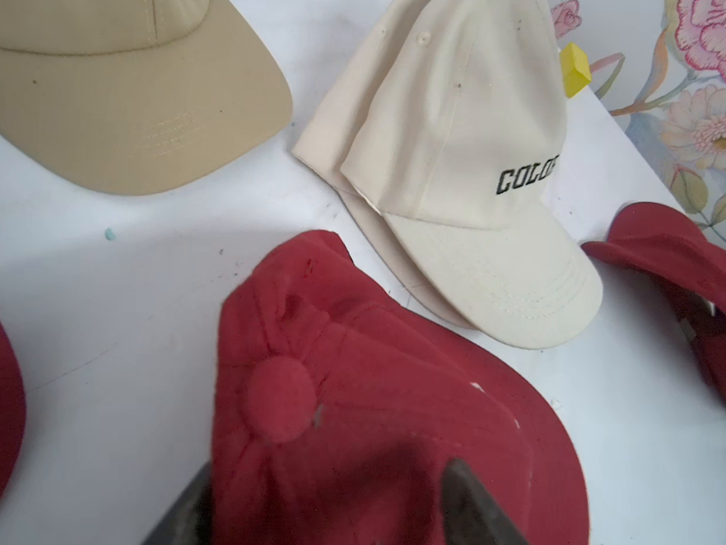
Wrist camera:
The depth of the spot at (682, 360) is 406 millimeters.
The vector from the spot at (682, 360) to the spot at (361, 177) has a length of 378 millimeters.
Checking the spot at (576, 90) against the spot at (385, 115), the one with less depth is the spot at (385, 115).
Of the spot at (103, 25) and the spot at (441, 519), the camera is closer to the spot at (441, 519).
Between the spot at (361, 177) and the spot at (148, 524), the one more in the foreground is the spot at (148, 524).
A straight line from the spot at (441, 519) to the spot at (576, 90) would be 569 millimeters long.
